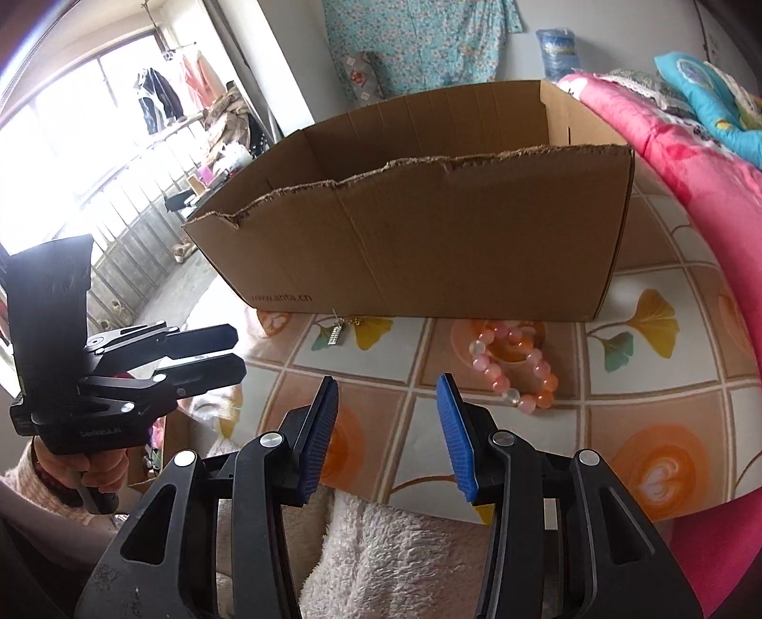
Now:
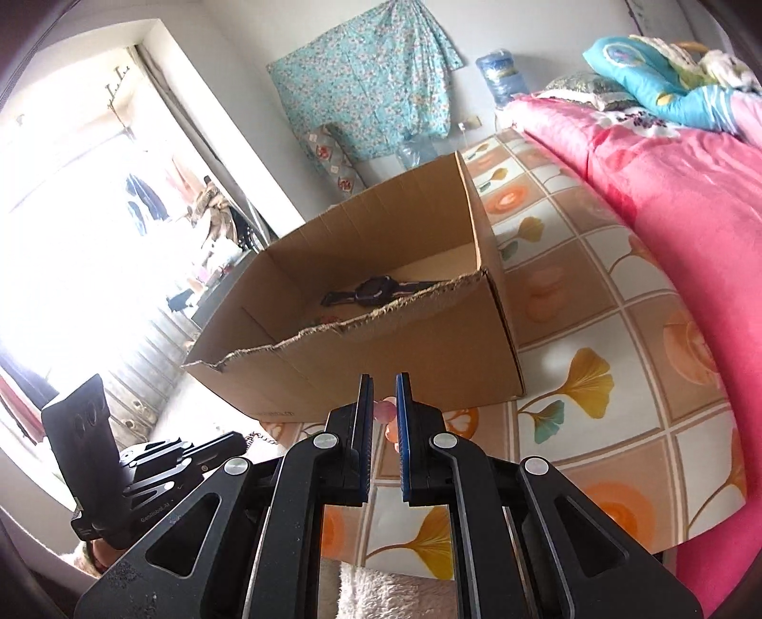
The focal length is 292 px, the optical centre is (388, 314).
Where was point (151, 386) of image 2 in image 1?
[133, 287]
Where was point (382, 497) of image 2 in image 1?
[422, 412]
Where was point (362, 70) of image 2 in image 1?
[417, 9]
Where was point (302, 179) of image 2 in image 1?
[329, 99]
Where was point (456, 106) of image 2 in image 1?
[504, 67]
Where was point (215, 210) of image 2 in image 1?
[232, 115]
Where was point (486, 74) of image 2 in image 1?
[544, 46]
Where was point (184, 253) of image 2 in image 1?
[190, 155]
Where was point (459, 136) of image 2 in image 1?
hidden
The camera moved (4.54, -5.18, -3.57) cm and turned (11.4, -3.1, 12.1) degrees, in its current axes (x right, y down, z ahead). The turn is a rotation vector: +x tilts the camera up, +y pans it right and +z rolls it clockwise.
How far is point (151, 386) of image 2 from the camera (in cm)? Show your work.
In image 1: (133, 287)
Lens distortion: too large to triangulate
Depth by eye ≈ 177.5 cm
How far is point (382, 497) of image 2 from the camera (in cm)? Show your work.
In image 1: (422, 412)
Lens distortion: too large to triangulate
Depth by eye ≈ 17.8 cm
